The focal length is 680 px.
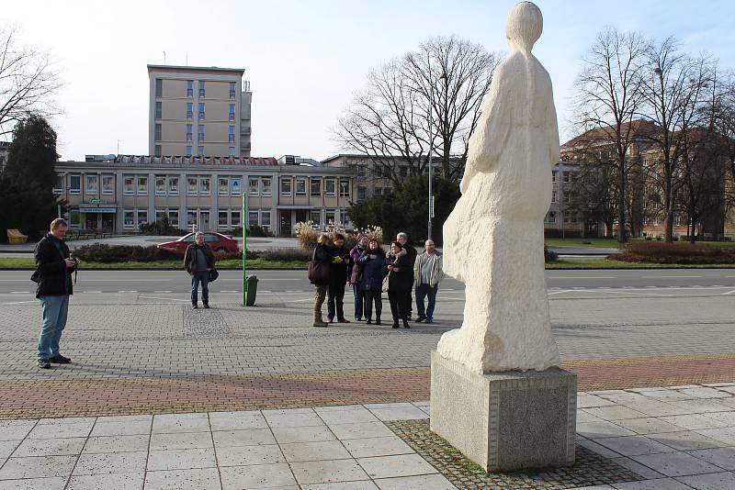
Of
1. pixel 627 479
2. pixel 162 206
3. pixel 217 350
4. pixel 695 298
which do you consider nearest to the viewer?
pixel 627 479

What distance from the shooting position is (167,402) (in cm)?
689

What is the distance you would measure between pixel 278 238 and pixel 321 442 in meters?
55.8

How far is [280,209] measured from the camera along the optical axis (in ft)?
254

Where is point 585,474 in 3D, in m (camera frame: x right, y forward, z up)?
(1.60, 4.99, -1.69)

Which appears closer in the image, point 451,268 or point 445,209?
point 451,268

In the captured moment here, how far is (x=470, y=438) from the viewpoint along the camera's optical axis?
17.0 ft

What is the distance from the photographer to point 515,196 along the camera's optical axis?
5199 millimetres

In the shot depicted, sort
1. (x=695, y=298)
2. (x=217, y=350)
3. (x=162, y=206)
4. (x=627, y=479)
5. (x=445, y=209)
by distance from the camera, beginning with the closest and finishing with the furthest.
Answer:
(x=627, y=479) < (x=217, y=350) < (x=695, y=298) < (x=445, y=209) < (x=162, y=206)

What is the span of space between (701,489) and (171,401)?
15.9 feet

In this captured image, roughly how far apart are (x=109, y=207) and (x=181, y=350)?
65.9 meters

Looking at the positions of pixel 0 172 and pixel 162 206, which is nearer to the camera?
pixel 0 172

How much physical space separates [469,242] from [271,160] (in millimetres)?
75411

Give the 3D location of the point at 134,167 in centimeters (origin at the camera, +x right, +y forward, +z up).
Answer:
(-2477, 7250, 826)

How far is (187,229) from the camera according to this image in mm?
71312

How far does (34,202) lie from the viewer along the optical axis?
50.3 metres

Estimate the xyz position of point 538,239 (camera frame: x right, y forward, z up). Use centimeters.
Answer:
(133, 530, 4)

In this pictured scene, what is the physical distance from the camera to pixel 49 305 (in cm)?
875

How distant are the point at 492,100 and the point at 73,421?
15.0 ft

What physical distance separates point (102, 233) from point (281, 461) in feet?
196

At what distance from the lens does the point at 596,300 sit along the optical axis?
18484mm

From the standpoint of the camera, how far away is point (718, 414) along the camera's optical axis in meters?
6.70

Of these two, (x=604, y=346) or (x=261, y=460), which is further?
(x=604, y=346)
